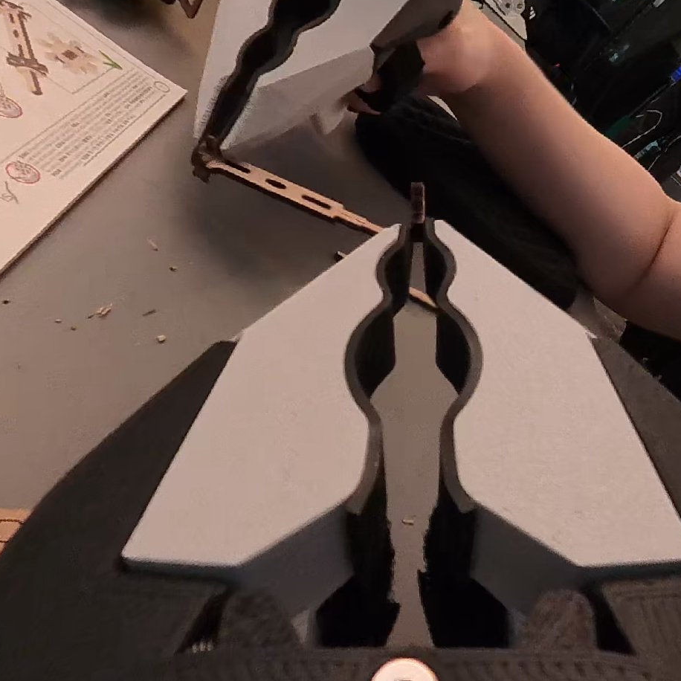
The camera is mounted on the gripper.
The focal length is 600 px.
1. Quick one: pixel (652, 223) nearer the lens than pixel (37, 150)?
Nope
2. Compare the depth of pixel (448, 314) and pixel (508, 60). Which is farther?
Pixel (508, 60)
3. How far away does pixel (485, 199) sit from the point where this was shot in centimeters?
36.2 centimetres
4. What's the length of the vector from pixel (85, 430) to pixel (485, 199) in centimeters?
27.7 centimetres
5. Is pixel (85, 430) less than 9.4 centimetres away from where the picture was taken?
Nope
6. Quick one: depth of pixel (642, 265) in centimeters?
38.9 centimetres
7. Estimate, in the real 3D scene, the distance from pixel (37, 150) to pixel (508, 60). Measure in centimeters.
25.2 centimetres
